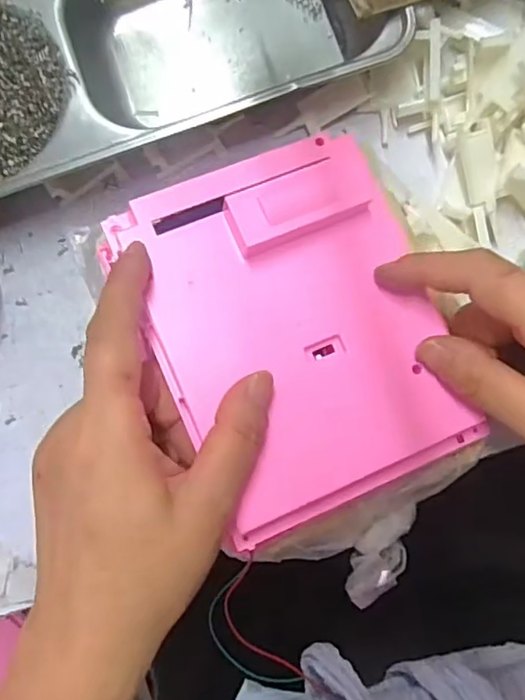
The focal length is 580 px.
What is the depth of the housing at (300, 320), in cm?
25.4
